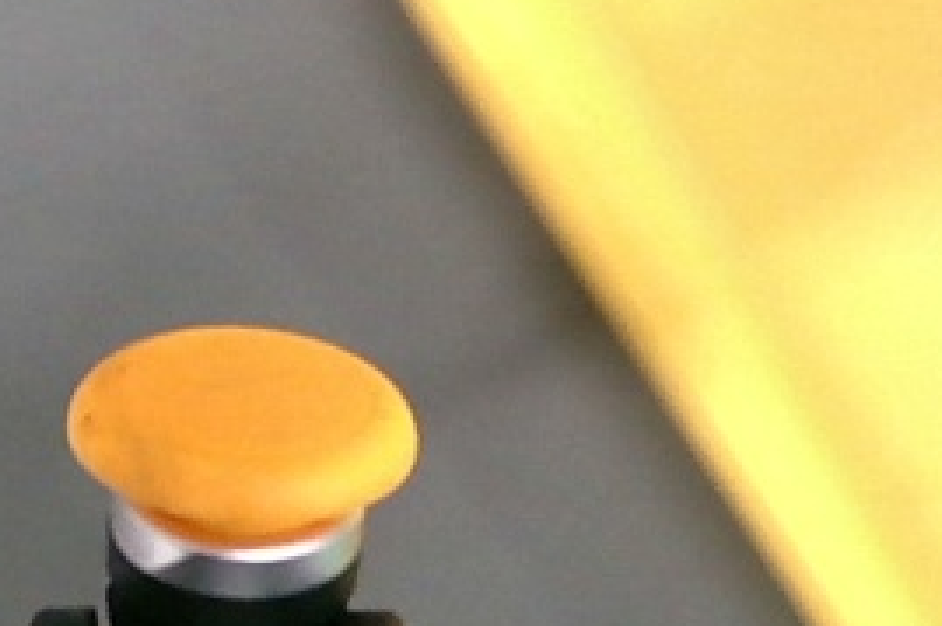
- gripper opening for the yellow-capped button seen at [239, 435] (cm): 3.8
